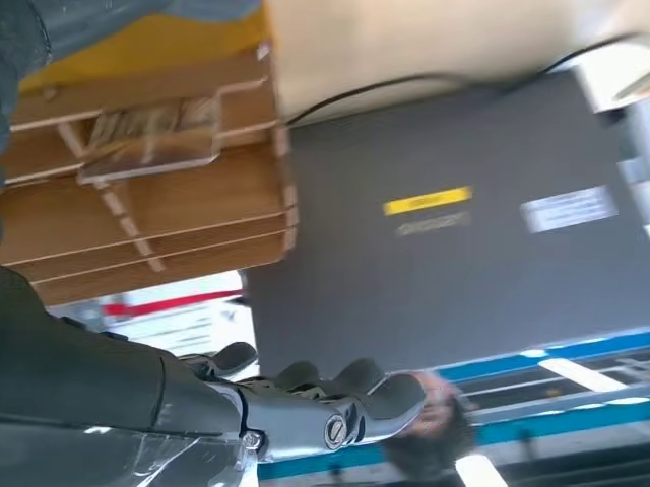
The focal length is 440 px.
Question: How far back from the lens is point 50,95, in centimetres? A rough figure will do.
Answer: 20

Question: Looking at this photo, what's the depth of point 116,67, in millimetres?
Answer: 209

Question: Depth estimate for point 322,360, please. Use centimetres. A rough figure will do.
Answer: 39

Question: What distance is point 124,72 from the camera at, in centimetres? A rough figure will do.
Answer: 21

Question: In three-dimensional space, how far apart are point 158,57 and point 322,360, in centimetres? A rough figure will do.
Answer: 28

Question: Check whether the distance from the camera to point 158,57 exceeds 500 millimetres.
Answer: No

